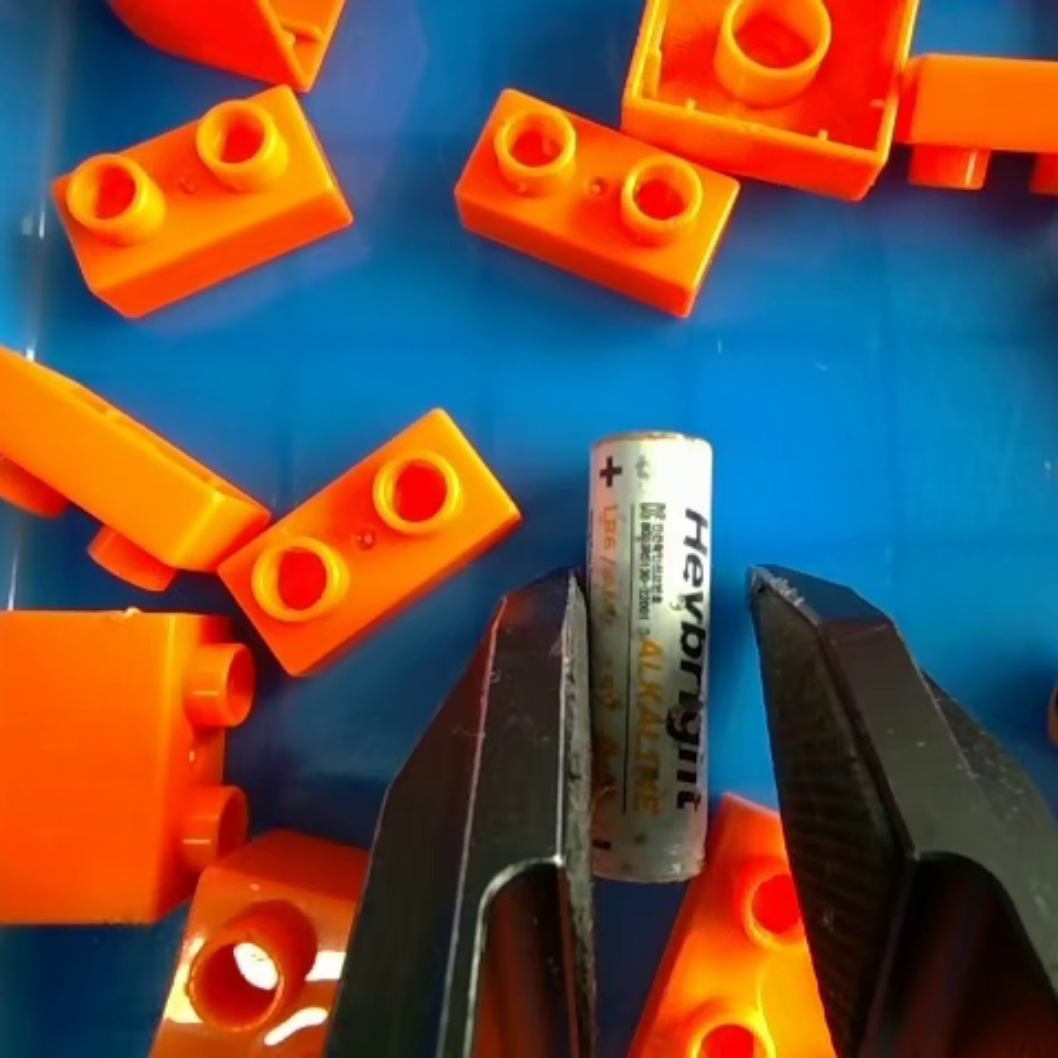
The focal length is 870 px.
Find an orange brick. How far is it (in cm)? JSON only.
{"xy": [106, 805], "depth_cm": 8.9}
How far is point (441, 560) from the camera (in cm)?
9.9
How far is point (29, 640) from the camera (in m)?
0.091
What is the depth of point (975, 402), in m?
0.115
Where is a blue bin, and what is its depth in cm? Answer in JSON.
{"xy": [948, 402], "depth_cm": 11.5}
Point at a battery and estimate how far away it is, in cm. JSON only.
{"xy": [651, 479], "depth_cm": 9.8}
